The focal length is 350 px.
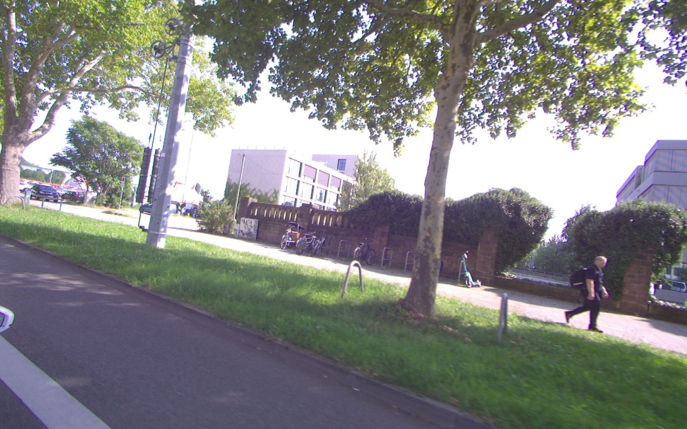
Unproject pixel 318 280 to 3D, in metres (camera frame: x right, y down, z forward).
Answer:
(-0.59, 1.19, 7.82)

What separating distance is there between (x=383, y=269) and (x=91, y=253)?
9.97 meters

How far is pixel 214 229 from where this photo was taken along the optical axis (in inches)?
872

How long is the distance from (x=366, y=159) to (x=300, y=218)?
14.1 m

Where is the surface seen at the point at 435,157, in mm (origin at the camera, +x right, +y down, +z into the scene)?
(1567, -1112, 6093)

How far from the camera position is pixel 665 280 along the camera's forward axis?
488 inches

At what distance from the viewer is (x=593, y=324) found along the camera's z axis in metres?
7.64

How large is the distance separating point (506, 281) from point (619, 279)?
349cm

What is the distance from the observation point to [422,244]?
621cm

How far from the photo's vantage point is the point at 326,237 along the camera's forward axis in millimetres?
18222

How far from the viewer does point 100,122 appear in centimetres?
3735

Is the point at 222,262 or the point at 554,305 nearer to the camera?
the point at 222,262

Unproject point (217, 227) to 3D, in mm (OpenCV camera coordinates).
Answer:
(-7948, 185, 21995)

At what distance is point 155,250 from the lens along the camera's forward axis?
30.5 ft

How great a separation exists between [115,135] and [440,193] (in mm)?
42428

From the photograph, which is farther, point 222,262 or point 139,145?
point 139,145

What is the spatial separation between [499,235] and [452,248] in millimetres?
1913

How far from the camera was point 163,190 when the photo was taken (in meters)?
10.6

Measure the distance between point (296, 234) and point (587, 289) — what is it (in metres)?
12.7

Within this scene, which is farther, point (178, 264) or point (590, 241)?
point (590, 241)

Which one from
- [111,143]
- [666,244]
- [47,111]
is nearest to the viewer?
[666,244]

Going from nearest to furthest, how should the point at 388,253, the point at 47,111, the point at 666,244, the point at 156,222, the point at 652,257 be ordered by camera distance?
the point at 156,222, the point at 652,257, the point at 666,244, the point at 388,253, the point at 47,111

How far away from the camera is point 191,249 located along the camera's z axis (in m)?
10.6
